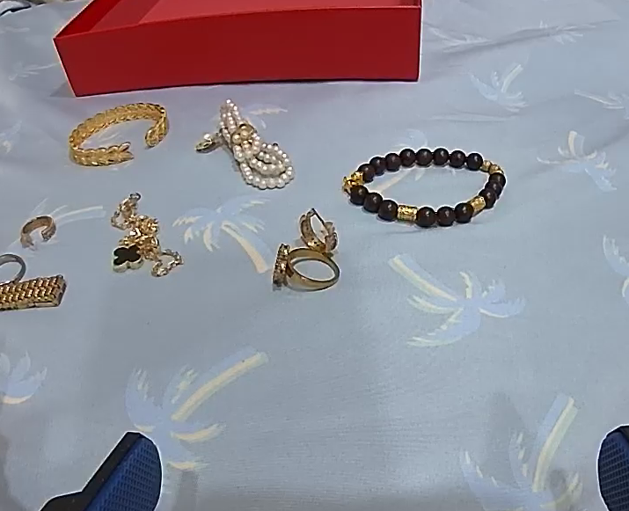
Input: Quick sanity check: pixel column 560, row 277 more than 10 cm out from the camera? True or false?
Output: True.
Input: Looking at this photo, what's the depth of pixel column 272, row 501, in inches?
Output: 5.3 in.
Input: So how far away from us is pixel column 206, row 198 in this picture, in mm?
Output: 241 mm.
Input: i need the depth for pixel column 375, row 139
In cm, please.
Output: 27.3 cm.
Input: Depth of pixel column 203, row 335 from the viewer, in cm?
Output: 18.1 cm.
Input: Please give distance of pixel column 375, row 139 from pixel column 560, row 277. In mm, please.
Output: 123 mm.
